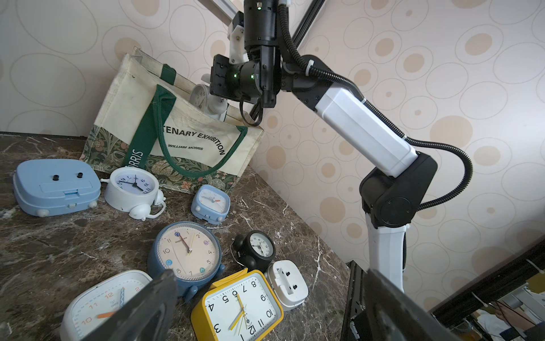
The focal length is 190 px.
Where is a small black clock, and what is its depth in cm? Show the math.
Pixel: (254, 247)
Edge pixels: (234, 238), (271, 260)
Span in pixels = √((271 - 234)² + (260 - 238)²) = 43 px
True span ≈ 9.7 cm
Depth = focal length · true span / span in pixels = 190 · 9.7 / 43 = 42.9 cm
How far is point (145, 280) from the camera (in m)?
0.271
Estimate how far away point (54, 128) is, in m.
0.428
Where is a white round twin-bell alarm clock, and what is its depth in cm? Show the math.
Pixel: (133, 192)
Edge pixels: (121, 167), (144, 219)
Span in pixels = √((144 - 121)² + (219 - 167)²) = 57 px
True span ≈ 11.4 cm
Depth = focal length · true span / span in pixels = 190 · 11.4 / 57 = 38.0 cm
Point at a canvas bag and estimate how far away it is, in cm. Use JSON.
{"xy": [197, 151], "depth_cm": 45.8}
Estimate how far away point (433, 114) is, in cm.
63.2
